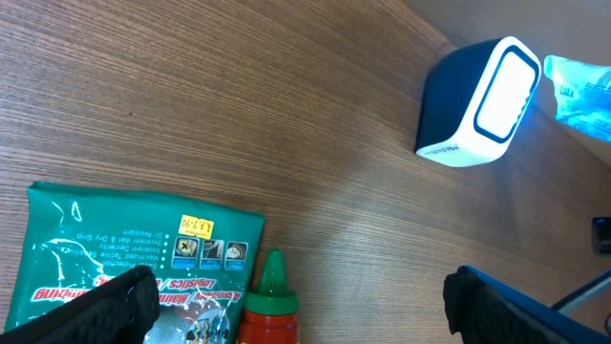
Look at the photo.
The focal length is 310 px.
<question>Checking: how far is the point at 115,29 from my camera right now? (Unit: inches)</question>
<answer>around 7.7 in</answer>
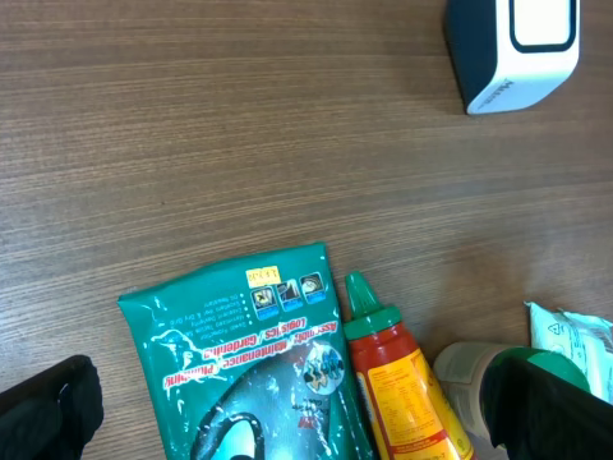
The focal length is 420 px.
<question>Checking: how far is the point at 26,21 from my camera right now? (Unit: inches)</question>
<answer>around 10.9 in</answer>
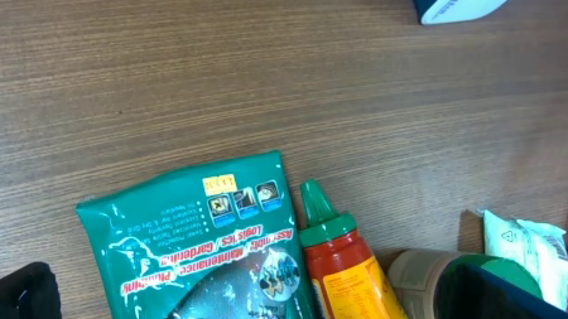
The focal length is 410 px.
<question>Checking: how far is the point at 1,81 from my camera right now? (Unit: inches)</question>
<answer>around 9.9 in</answer>
